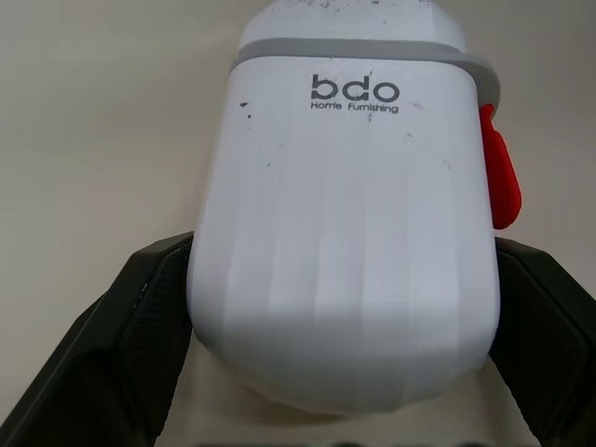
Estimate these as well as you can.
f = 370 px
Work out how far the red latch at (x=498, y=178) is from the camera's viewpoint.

Approximately 3.6 in.

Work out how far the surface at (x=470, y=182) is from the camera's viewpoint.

Approximately 2.9 in.

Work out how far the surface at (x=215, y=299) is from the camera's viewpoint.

Approximately 2.6 in.

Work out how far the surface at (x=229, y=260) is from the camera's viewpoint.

Approximately 2.6 in.

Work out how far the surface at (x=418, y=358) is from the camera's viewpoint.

Approximately 2.4 in.

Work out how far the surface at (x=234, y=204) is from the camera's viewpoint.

Approximately 2.8 in.

